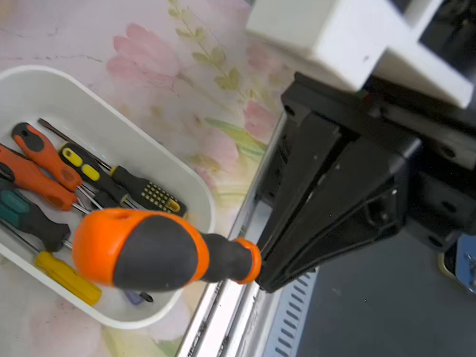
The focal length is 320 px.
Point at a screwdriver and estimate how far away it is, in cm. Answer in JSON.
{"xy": [134, 249], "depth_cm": 9.2}
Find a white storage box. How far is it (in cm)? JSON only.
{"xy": [29, 92], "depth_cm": 33.3}
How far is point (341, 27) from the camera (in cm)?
7.9
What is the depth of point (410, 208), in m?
0.158
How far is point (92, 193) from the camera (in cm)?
35.1
